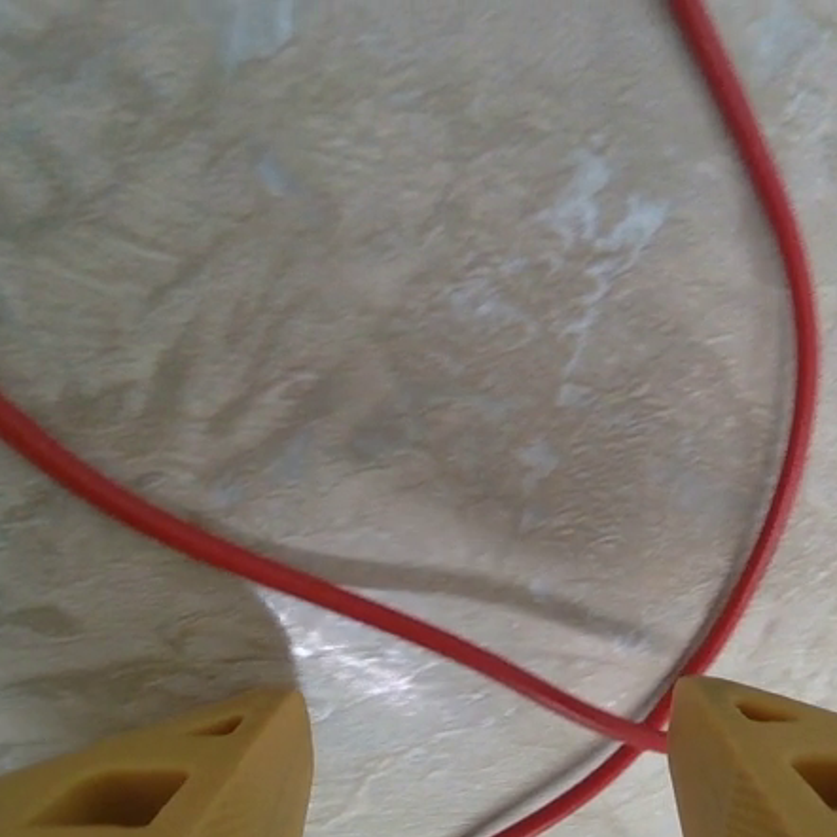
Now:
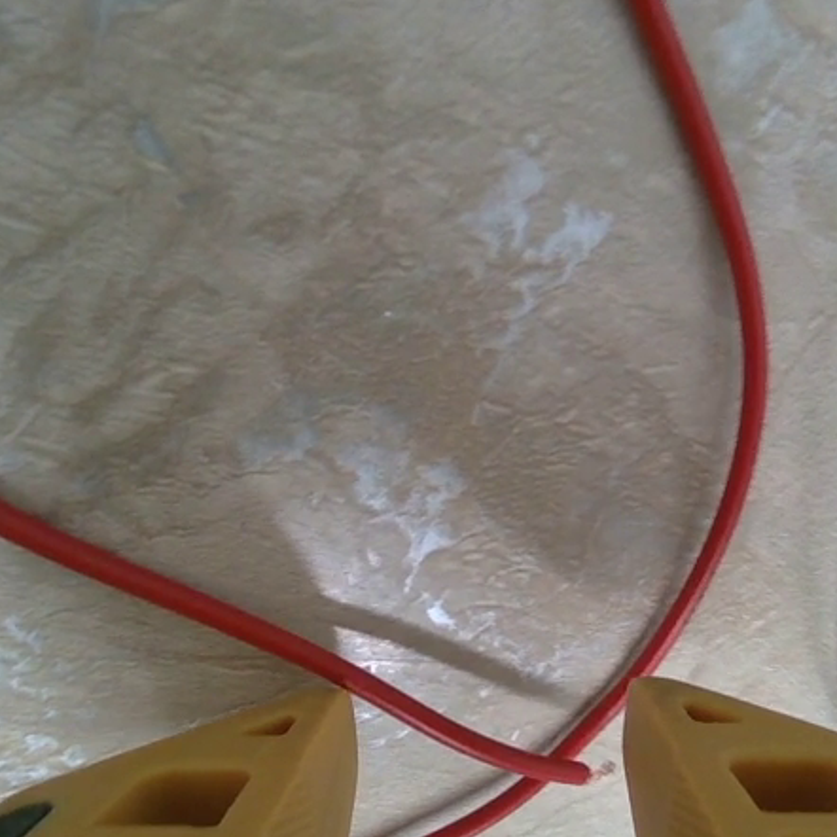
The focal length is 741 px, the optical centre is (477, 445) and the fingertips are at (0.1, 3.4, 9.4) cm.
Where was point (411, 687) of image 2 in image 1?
[516, 664]
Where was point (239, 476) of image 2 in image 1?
[357, 472]
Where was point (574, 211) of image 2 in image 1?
[636, 200]
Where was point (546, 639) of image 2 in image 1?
[634, 606]
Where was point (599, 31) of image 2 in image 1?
[648, 37]
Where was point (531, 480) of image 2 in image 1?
[613, 453]
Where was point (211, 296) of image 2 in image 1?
[327, 306]
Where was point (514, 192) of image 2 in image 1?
[583, 188]
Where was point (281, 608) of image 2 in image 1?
[398, 594]
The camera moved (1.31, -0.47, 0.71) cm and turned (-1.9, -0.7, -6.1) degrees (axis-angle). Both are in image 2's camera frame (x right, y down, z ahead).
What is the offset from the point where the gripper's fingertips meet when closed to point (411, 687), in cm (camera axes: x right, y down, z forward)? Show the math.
Match in image 1: (516, 664)
Lens distortion: small
Without the rotation = (516, 664) rotated by (1.9, 0.7, 6.1) degrees = (503, 641)
Parallax in x = 503 - 411 = 92 px
Pixels from centre = 503 - 477 = 26 px
Depth = (focal length * move right - pixels from centre * move ahead) / parallax = (741 * 1.31 - 26 * 0.71) / 92 = (970.71 - 18.46) / 92 = 952.25 / 92 = 10.4 cm
Right of the camera = (x - centre x) * depth / focal length = (411 - 477) * 10.4 / 741 = -0.9 cm
Down from the camera = (y - centre y) * depth / focal length = (687 - 445) * 10.4 / 741 = 3.4 cm
From the fingertips = (right, down, depth) - fingertips = (-0.9, 3.4, 10.4) - (0.1, 3.4, 9.4) = (-1.0, 0.0, 1.0) cm
Between the fingers? maybe
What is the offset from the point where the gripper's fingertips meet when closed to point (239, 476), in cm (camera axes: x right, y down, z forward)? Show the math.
Match in image 1: (357, 472)
Lens distortion: small
Without the rotation = (357, 472) rotated by (1.9, 0.7, 6.1) degrees = (365, 435)
Parallax in x = 365 - 239 = 126 px
Pixels from centre = 365 - 477 = -112 px
Depth = (focal length * move right - pixels from centre * move ahead) / parallax = (741 * 1.31 - (-112) * 0.71) / 126 = (970.71 - (-79.52)) / 126 = 1050.23 / 126 = 8.3 cm
Right of the camera = (x - centre x) * depth / focal length = (239 - 477) * 8.3 / 741 = -2.7 cm
Down from the camera = (y - centre y) * depth / focal length = (476 - 445) * 8.3 / 741 = 0.3 cm
From the fingertips = (right, down, depth) - fingertips = (-2.7, 0.3, 8.3) - (0.1, 3.4, 9.4) = (-2.8, -3.1, -1.1) cm
Between the fingers? no
